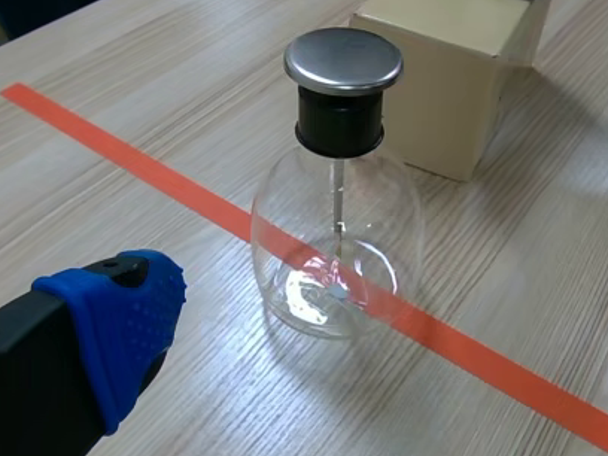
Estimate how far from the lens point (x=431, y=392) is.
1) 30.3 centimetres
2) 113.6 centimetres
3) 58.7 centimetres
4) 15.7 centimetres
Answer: 1
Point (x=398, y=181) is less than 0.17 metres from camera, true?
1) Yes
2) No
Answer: 2
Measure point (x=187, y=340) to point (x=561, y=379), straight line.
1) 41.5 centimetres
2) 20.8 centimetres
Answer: 2
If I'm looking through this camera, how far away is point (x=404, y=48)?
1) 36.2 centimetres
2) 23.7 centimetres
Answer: 1
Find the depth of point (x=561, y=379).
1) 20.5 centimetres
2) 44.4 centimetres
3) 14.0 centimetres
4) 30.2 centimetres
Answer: 4
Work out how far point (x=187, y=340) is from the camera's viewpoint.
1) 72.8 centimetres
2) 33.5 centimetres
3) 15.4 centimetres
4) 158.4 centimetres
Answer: 2
